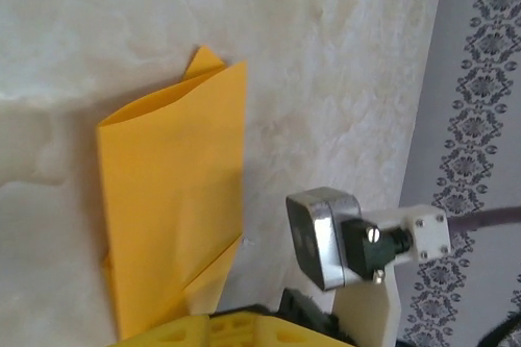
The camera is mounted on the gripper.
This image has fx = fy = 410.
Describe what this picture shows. A folded yellow-orange sheet lies on a pale marbled surface, with a metal-faced device on the right and part of a yellow and black gripper at the bottom edge.
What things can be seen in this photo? There is a folded yellow-orange paper, a pale marbled surface, a metal-faced device with a cable, part of a yellow and black gripper, and a grey area with a dark ornate pattern.
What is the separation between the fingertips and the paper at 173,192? 9.3 cm.
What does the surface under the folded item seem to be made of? It looks like marble or a marble-patterned material.
